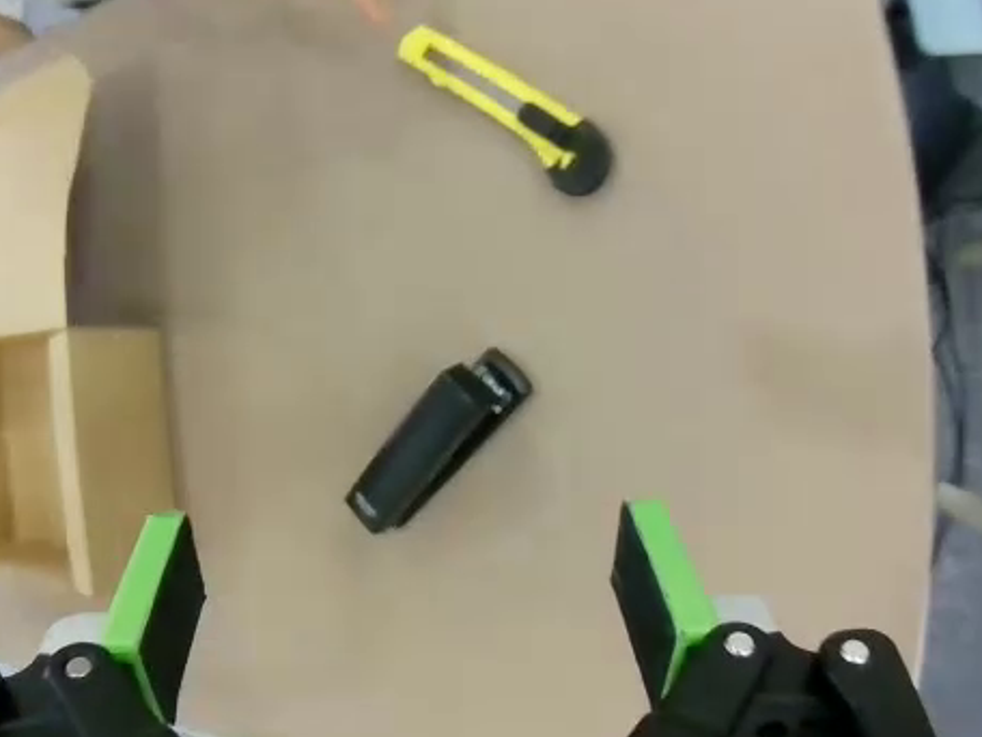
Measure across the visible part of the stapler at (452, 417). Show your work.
Real size ≈ 12.1 cm
Edges: (357, 517), (510, 358)
Apparent size = √((510 − 357)² + (517 − 358)²) = 221 px
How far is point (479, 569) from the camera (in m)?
0.43
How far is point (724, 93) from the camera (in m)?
0.36
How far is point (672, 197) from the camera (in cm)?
37.8
